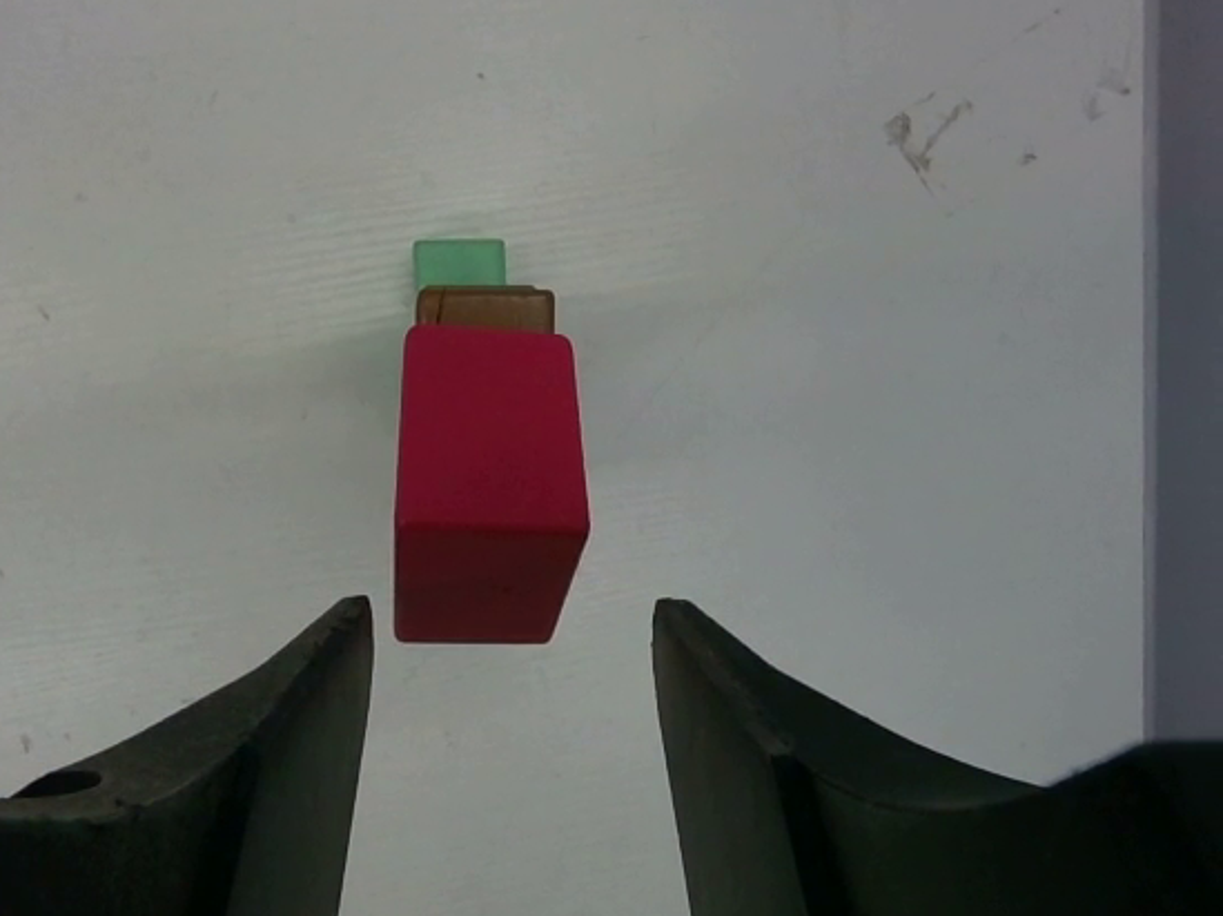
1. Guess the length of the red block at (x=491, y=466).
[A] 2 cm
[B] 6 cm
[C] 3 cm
[B]
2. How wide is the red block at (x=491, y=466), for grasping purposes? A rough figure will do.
3 cm
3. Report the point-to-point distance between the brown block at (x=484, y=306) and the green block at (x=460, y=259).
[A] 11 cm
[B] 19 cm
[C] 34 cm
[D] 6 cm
[A]
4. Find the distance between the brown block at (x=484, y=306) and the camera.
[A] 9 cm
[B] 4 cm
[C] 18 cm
[C]
